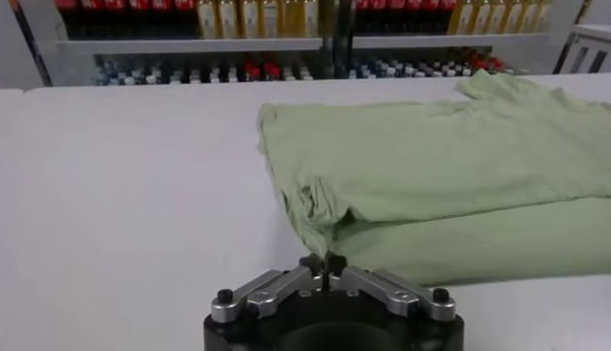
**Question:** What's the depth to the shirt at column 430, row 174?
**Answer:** 13.2 inches.

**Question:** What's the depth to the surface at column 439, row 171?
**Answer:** 13.4 inches.

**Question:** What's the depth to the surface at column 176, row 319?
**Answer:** 7.8 inches.

